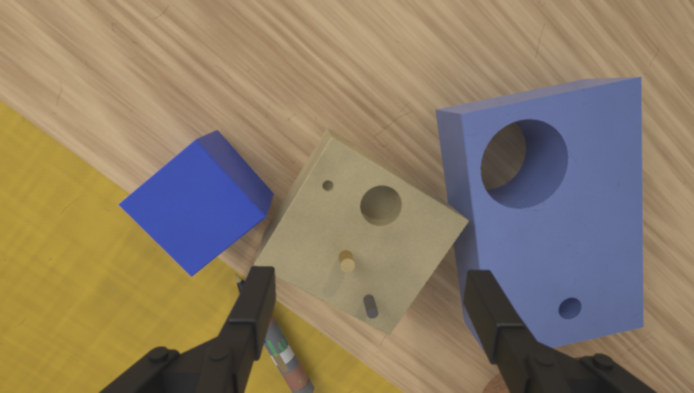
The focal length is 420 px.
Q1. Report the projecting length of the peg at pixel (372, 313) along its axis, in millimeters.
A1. 14

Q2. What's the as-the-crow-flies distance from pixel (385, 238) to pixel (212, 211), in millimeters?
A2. 86

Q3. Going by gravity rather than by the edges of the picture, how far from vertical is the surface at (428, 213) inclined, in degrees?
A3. 90

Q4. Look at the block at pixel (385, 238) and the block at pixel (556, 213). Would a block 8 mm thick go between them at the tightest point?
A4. Nope

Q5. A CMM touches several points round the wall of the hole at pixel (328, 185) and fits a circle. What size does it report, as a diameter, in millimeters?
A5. 6

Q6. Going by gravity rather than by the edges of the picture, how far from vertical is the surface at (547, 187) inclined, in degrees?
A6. 0

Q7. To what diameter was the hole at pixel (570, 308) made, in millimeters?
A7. 14

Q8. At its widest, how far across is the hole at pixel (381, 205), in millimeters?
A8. 21

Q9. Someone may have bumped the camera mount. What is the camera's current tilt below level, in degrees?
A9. 75

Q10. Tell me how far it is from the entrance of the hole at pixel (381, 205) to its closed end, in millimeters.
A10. 13

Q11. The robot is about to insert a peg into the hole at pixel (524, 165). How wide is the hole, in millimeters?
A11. 47

